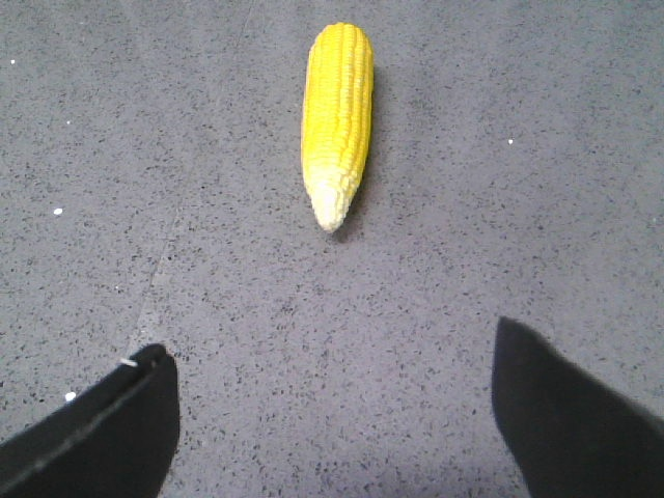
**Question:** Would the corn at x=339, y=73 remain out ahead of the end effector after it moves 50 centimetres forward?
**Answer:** no

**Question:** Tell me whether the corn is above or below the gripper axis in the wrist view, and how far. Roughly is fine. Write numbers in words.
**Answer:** up by five centimetres

